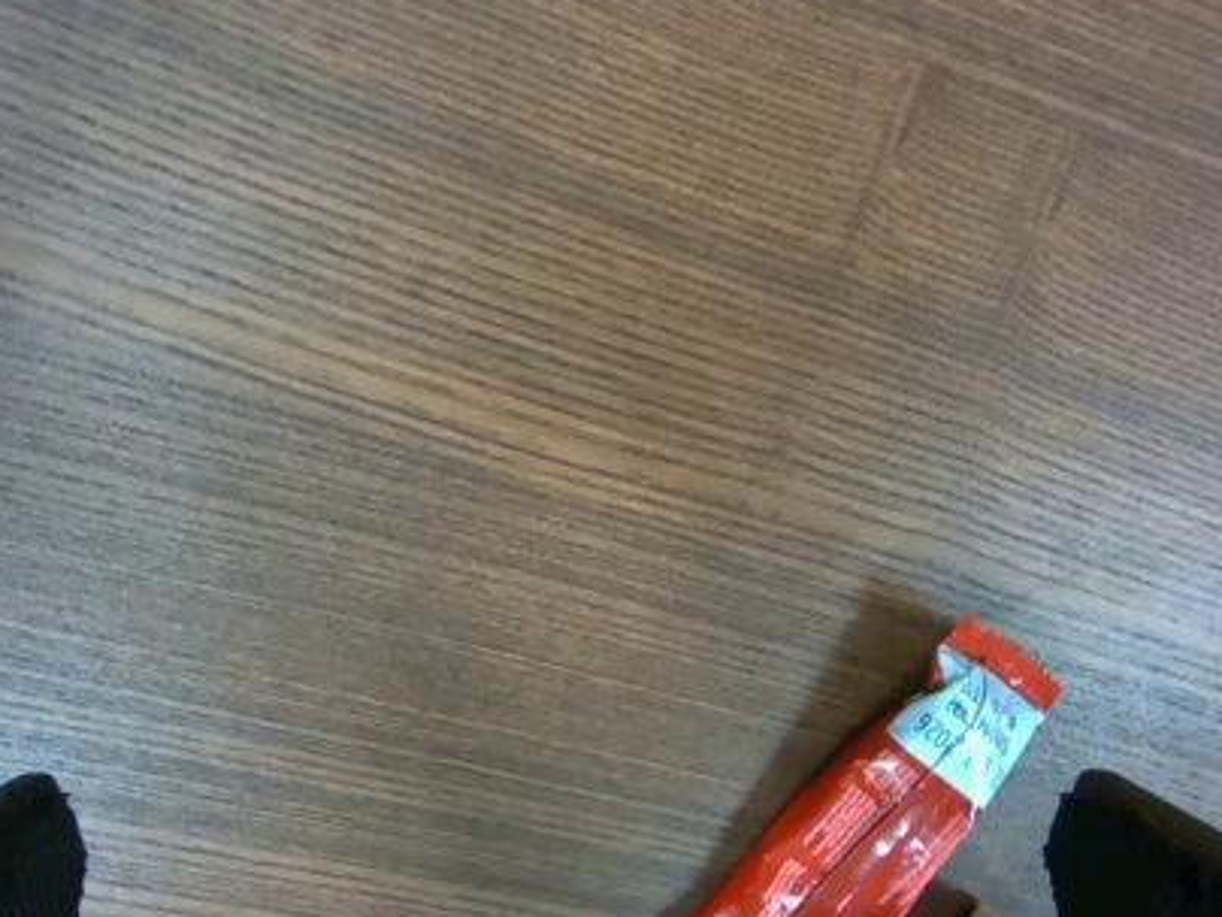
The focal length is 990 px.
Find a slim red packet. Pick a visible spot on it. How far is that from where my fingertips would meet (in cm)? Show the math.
Where the fingertips would meet: pixel (563, 828), depth ≈ 9.5 cm
Slim red packet: pixel (866, 830), depth ≈ 19.6 cm
Ahead = object depth - fingertip depth = 19.6 - 9.5 = 10.1 cm
Right of the fingertips ≈ 6.0 cm
Down from the fingertips ≈ 3.6 cm
Distance = √(ahead² + right² + down²) = √(10.1² + 6.0² + 3.6²) = 12.3 cm
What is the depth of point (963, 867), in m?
0.217
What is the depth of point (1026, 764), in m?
0.216
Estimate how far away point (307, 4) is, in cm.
17.3
